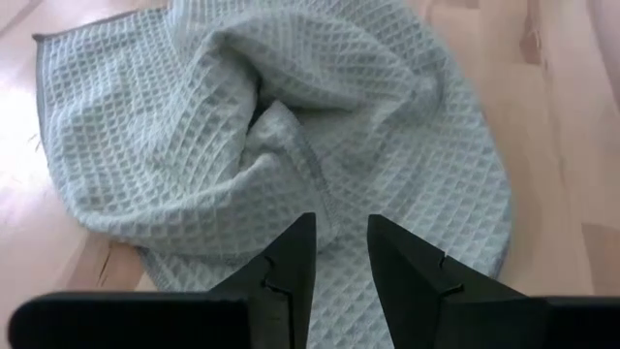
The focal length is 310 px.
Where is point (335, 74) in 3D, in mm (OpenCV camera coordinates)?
(15, -68, 205)

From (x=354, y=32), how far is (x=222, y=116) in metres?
0.107

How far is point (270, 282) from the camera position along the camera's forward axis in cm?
6.1

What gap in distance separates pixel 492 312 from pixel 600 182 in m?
0.203

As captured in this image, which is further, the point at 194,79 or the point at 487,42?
the point at 487,42

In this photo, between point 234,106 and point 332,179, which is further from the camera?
point 332,179

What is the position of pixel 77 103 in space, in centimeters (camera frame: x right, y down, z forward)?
(-16.9, -5.3, 22.4)

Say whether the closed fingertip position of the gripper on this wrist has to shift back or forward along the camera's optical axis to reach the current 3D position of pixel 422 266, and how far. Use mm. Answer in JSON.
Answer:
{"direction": "back", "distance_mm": 42}

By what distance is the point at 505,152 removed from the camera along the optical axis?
19.6 cm

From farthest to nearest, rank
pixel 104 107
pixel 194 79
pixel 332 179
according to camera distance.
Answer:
pixel 104 107, pixel 332 179, pixel 194 79

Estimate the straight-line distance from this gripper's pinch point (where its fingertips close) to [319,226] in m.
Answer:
0.056

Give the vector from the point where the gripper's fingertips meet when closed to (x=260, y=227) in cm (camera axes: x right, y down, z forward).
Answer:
(-3.5, 0.5, 4.2)

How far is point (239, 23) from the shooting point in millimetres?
164

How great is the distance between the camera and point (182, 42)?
0.816ft

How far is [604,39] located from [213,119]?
30.5cm

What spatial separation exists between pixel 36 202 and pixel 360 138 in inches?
7.93

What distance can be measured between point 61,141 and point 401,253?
231 millimetres

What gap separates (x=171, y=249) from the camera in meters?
0.151

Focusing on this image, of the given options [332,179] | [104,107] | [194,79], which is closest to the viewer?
[194,79]

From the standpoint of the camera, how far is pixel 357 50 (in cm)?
20.3

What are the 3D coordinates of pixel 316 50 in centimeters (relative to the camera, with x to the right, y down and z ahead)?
(0.2, -8.0, 19.8)

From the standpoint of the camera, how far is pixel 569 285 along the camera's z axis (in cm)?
15.5

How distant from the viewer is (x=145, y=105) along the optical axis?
223 millimetres

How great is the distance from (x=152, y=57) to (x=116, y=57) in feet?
0.096

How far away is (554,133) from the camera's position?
0.663 feet

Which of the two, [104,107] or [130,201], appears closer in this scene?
[130,201]

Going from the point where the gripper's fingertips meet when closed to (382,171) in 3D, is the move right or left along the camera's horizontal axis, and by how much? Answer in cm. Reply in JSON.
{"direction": "right", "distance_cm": 3.2}
